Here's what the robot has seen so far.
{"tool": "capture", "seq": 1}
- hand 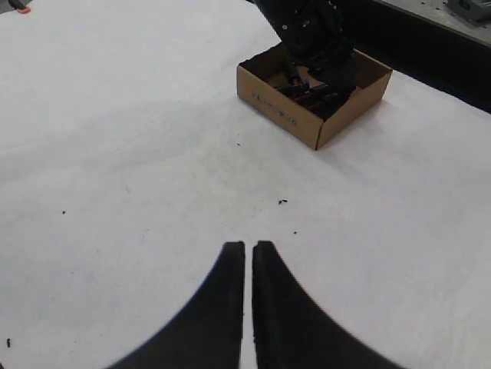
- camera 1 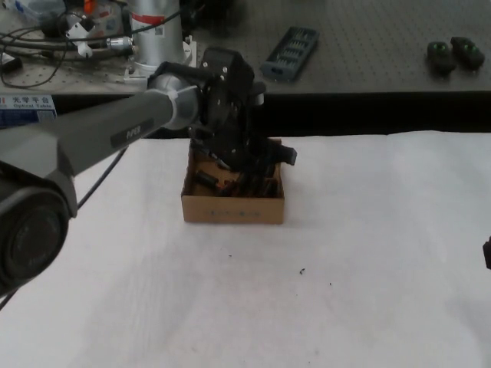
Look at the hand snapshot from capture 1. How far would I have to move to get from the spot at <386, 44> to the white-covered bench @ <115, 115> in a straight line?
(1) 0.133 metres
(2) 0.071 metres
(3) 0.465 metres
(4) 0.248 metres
3

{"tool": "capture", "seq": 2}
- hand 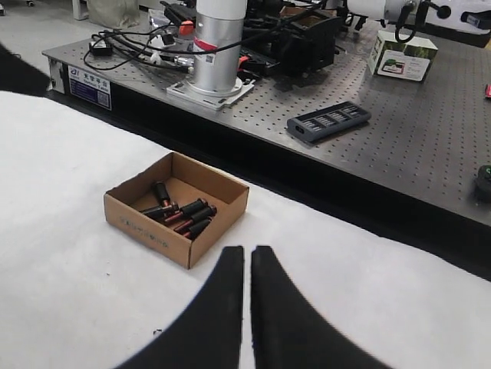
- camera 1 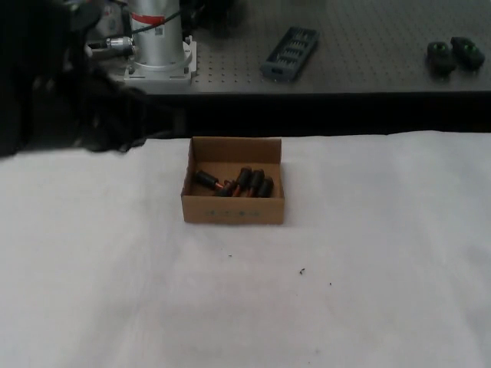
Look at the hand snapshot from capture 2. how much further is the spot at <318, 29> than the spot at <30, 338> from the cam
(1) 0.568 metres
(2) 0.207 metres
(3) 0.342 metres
1

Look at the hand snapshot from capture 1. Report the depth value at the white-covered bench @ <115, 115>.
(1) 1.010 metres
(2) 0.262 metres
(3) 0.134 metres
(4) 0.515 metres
4

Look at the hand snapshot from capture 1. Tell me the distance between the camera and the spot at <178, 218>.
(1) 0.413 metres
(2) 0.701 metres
1

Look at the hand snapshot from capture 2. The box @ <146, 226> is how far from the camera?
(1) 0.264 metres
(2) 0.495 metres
2

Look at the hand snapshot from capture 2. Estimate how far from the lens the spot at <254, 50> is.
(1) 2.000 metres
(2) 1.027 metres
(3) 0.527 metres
2

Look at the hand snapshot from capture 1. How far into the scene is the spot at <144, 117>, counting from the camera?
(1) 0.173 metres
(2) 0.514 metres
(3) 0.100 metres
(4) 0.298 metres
2

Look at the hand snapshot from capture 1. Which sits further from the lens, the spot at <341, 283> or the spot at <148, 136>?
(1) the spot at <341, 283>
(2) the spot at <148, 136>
2

